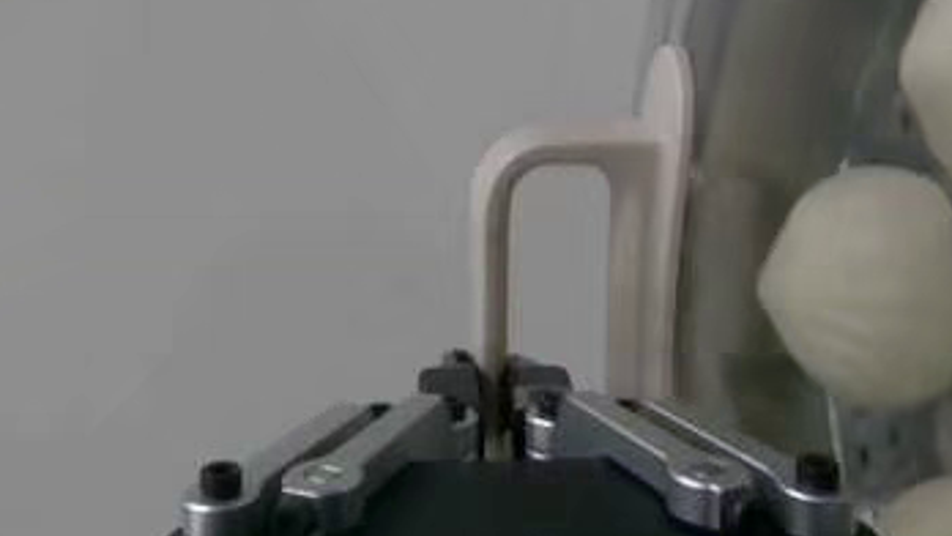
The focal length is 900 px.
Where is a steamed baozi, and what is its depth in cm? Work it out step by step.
Pixel: (868, 272)
Opposite edges: (867, 168), (867, 406)
Size in the image = 406 - 168 = 238 px
Actual size: about 7.4 cm
Distance from the camera = focal length * actual size / size in the image = 900 * 7.4 / 238 = 28.0 cm
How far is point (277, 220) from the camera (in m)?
0.520
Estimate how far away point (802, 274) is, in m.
0.282
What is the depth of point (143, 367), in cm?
53.2
